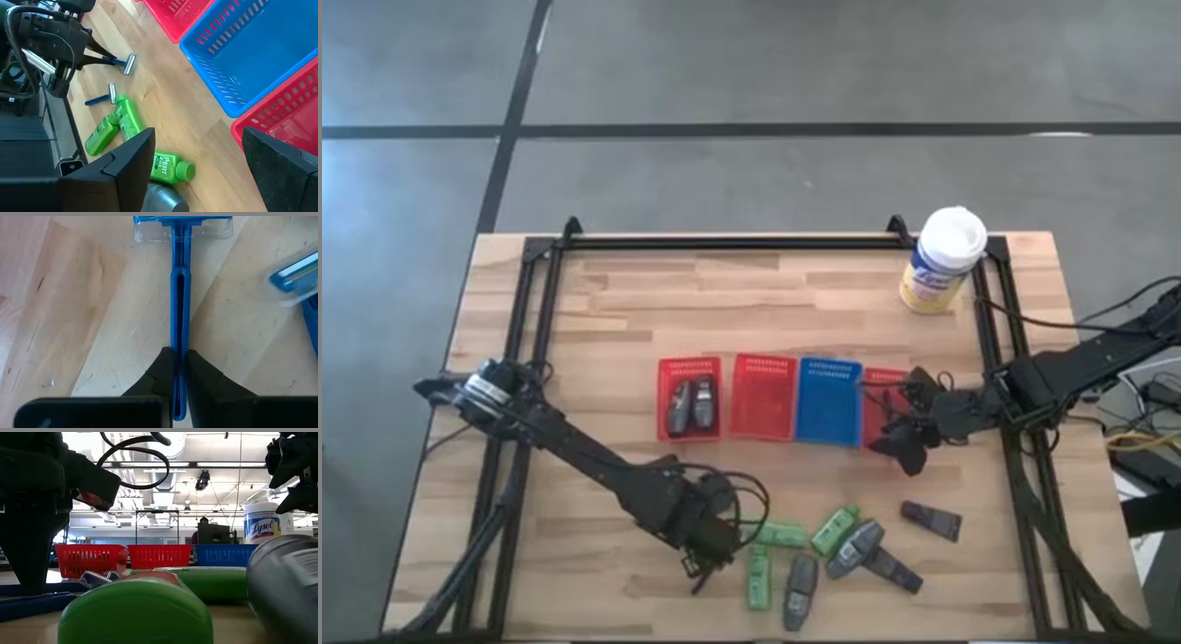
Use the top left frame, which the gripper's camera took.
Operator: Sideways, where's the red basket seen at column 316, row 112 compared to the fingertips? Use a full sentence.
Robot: The lateral offset of the red basket seen at column 316, row 112 from the gripper fingertips is 11 centimeters right.
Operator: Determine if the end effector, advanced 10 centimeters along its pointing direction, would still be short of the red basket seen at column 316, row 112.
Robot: No
